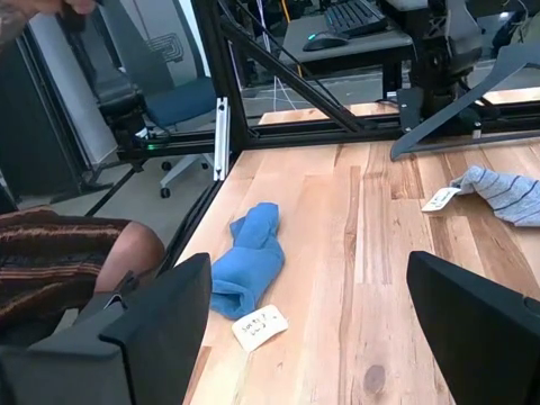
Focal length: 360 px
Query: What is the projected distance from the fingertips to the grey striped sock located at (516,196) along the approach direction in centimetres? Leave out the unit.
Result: 30
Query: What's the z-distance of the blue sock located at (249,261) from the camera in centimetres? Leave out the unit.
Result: 40
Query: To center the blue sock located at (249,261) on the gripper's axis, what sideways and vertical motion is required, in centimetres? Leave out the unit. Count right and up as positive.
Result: [-5, -15]
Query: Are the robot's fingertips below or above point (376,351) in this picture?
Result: above
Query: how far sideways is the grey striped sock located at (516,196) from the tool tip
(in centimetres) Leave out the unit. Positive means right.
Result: +26
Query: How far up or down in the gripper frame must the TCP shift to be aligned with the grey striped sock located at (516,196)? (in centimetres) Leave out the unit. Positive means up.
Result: -9
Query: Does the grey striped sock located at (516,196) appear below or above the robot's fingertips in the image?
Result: above
